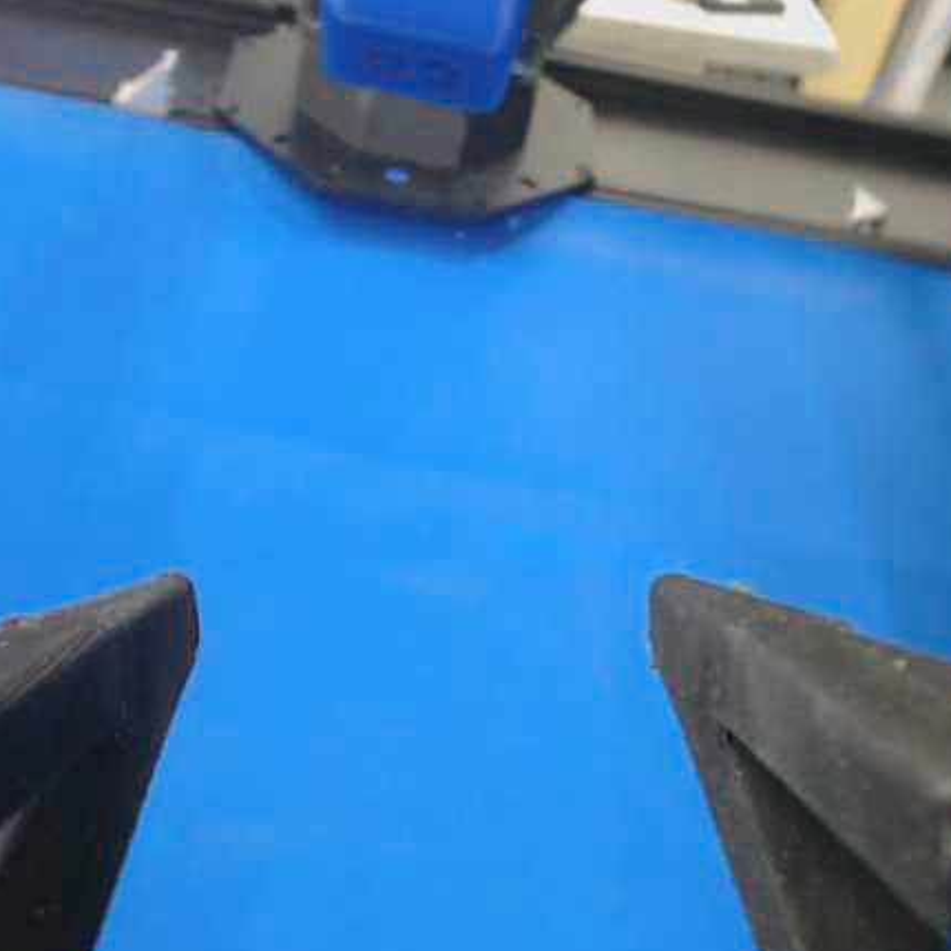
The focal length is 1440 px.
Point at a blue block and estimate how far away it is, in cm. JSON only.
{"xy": [443, 49], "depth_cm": 29.4}
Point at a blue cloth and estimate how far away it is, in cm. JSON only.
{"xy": [69, 357], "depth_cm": 58.4}
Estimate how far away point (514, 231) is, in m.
0.724
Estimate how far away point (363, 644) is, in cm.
50.5
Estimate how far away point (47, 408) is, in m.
0.558
